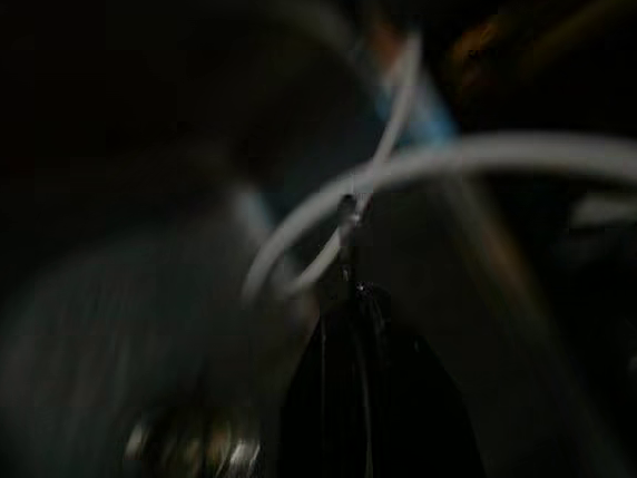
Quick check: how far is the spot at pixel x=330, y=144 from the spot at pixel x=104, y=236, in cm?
21.2 cm.
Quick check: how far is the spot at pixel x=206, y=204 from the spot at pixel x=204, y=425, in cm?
20.6 cm.
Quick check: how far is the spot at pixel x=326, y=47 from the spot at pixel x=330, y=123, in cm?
5.5 cm.
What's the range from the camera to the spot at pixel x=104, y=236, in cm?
39.1 cm.
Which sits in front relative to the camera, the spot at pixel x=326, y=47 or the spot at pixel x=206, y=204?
The spot at pixel x=326, y=47.
